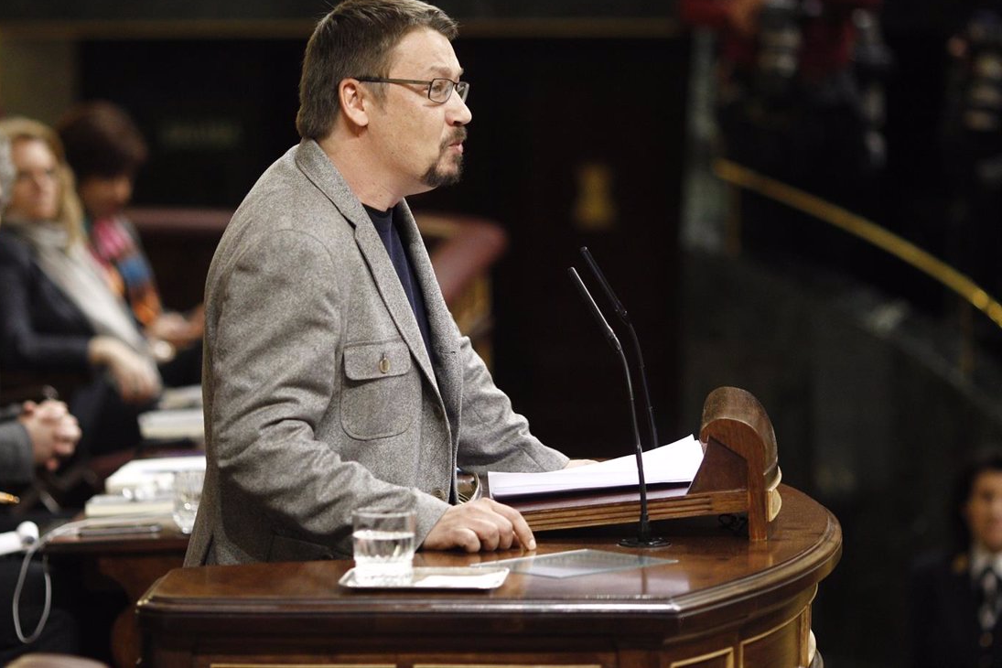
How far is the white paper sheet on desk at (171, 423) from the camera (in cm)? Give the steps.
Endpoints: (138, 425), (204, 423)
True size ≈ 17.0 cm
Size in the image = √((204 - 138)² + (425 - 423)²) = 66 px
Focal length ≈ 3620 px
Depth = focal length · true size / size in the image = 3620 · 17.0 / 66 = 932.4 cm
